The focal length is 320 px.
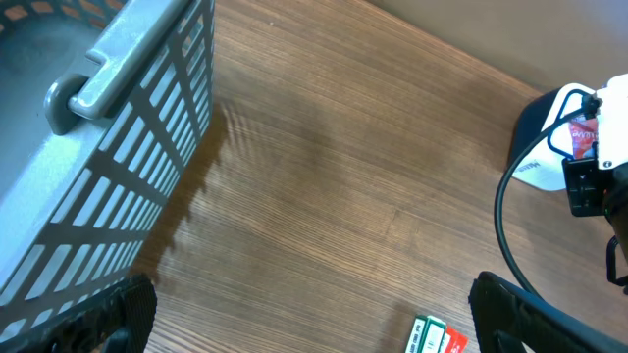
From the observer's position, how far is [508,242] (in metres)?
0.436

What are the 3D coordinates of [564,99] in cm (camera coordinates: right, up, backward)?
(31.7, 9.9, -40.0)

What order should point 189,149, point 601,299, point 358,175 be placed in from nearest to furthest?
point 189,149 → point 358,175 → point 601,299

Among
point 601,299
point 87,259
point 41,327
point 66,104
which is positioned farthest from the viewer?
point 601,299

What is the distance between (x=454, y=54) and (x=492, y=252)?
11.77 inches

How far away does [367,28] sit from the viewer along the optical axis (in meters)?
0.469

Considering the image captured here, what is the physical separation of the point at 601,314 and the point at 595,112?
1.083 ft

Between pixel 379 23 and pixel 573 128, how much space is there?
29.7 centimetres

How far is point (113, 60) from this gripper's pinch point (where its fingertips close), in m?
0.102

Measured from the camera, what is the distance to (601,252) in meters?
0.461

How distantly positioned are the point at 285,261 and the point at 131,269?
0.538 feet

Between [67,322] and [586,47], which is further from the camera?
[586,47]

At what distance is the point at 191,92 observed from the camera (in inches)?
9.46

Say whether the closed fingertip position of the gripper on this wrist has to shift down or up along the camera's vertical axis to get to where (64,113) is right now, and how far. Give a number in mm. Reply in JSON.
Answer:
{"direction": "up", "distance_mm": 54}

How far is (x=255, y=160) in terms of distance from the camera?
1.292 feet

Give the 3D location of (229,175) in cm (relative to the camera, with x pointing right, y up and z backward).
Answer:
(-10.3, 0.3, -38.3)

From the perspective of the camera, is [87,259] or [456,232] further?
[456,232]

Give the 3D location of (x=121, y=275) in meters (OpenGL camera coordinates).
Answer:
(-0.176, -0.089, -0.288)

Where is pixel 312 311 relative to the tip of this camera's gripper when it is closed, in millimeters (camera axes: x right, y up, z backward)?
(-2, -121, -273)

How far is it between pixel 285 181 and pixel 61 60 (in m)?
0.281

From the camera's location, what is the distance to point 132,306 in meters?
0.085

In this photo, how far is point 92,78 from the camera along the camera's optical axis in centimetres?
10.4

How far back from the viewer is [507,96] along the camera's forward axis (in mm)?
490

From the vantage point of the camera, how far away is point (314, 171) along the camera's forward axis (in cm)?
40.5

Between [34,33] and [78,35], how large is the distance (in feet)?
0.135

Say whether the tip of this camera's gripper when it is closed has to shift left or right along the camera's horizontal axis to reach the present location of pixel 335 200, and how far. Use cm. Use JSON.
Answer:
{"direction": "right", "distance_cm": 2.7}

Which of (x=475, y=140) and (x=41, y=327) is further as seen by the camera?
(x=475, y=140)
